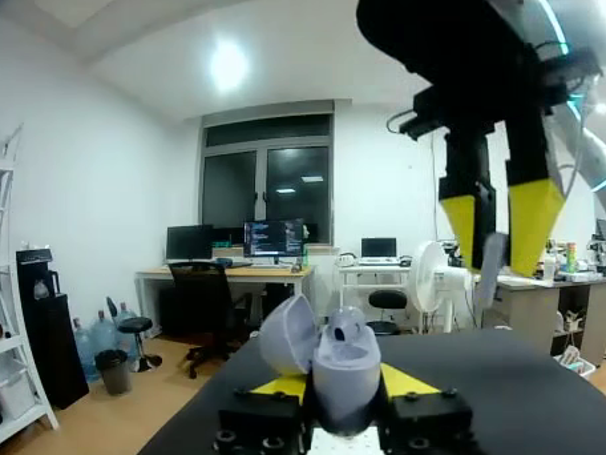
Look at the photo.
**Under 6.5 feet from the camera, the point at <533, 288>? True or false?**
true

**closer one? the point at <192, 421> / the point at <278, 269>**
the point at <192, 421>

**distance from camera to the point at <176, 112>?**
9.4 feet

